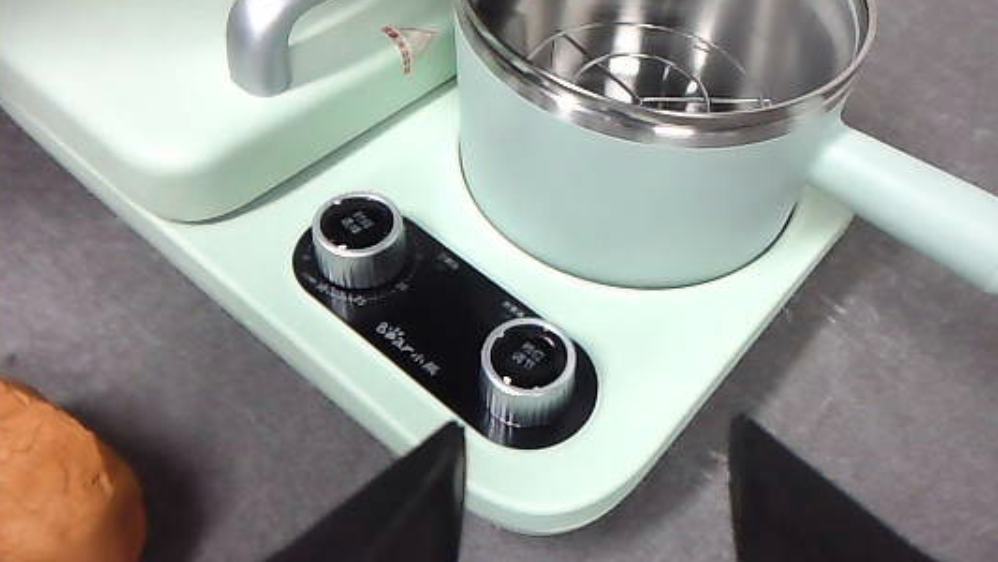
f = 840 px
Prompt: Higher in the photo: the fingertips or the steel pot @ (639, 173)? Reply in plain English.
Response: The steel pot @ (639, 173) is higher in the photo.

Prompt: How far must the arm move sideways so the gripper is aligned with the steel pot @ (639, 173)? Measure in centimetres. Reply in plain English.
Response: The left/right displacement of the steel pot @ (639, 173) relative to the tool tip is 1.4 cm to the right.

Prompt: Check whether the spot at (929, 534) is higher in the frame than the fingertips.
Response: No.

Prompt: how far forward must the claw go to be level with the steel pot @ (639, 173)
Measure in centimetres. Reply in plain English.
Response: The fingertips would come level with the steel pot @ (639, 173) after a forward move of 17.3 cm.

